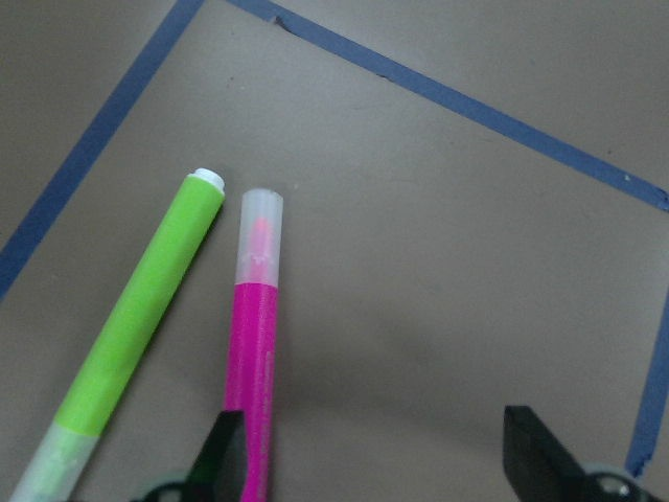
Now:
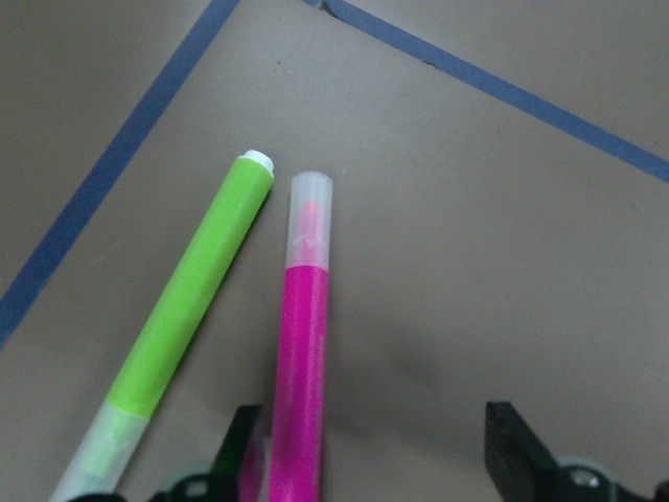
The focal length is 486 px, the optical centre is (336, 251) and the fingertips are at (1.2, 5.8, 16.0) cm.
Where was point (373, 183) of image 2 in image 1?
[326, 198]
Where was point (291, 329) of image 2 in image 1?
[239, 346]
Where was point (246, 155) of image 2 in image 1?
[195, 173]
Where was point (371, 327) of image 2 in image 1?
[322, 340]
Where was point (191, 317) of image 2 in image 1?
[139, 338]
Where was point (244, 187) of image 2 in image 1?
[193, 206]
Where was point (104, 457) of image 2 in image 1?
[52, 476]
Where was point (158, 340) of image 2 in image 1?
[105, 362]
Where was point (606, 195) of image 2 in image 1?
[560, 203]
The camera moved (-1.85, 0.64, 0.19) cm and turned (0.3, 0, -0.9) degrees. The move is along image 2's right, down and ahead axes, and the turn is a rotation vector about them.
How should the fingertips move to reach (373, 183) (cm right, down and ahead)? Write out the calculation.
Same point in image 1: (326, 198)
Lens distortion: small
Corrected for the turn = (326, 198) rotated by (-0.3, 0, 0.9) degrees = (327, 200)
Parallax in x = 327 - 373 = -46 px
Pixels from centre = 327 - 336 = -9 px
Depth = (focal length * move right - pixels from centre * move ahead) / parallax = (486 * (-1.85) - (-9) * 0.19) / (-46) = (-899.1 - (-1.71)) / (-46) = -897.39 / (-46) = 19.5 cm
Right of the camera = (x - centre x) * depth / focal length = (373 - 336) * 19.5 / 486 = 1.5 cm
Down from the camera = (y - centre y) * depth / focal length = (183 - 251) * 19.5 / 486 = -2.7 cm
Offset = (right, down, depth) - fingertips = (1.5, -2.7, 19.5) - (1.2, 5.8, 16.0) = (0.3, -8.5, 3.5) cm
Would closing now pinch that exact spot? no
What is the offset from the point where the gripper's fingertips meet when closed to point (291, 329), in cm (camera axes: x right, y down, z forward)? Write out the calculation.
Same point in image 1: (239, 346)
Lens distortion: small
Corrected for the turn = (239, 346) rotated by (-0.3, 0, 0.9) degrees = (237, 347)
Parallax in x = 237 - 291 = -54 px
Pixels from centre = 237 - 336 = -99 px
Depth = (focal length * move right - pixels from centre * move ahead) / parallax = (486 * (-1.85) - (-99) * 0.19) / (-54) = (-899.1 - (-18.81)) / (-54) = -880.29 / (-54) = 16.3 cm
Right of the camera = (x - centre x) * depth / focal length = (291 - 336) * 16.3 / 486 = -1.5 cm
Down from the camera = (y - centre y) * depth / focal length = (329 - 251) * 16.3 / 486 = 2.6 cm
Offset = (right, down, depth) - fingertips = (-1.5, 2.6, 16.3) - (1.2, 5.8, 16.0) = (-2.7, -3.2, 0.3) cm
Would closing now pinch that exact spot? no
